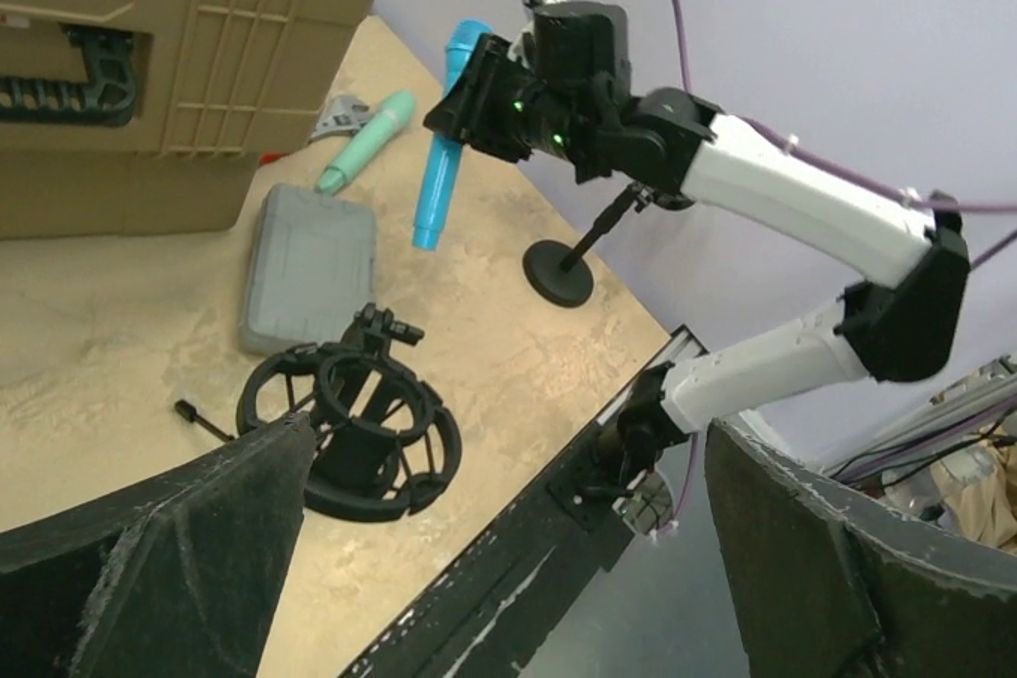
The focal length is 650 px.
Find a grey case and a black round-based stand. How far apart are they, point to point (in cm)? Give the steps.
Grey case: pixel (316, 229), depth ~ 67.9 cm
Black round-based stand: pixel (559, 274), depth ~ 89.9 cm
Offset across the image ~ 26.3 cm
Depth offset = 89.9 - 67.9 = 22.0 cm
Total distance = sqrt(offset across the image**2 + depth offset**2) = sqrt(26.3**2 + 22.0**2) = 34.3 cm
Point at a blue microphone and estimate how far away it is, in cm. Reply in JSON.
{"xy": [444, 150], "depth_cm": 59.2}
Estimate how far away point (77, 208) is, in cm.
54.8
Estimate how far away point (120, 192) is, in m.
0.550
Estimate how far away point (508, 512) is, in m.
0.668
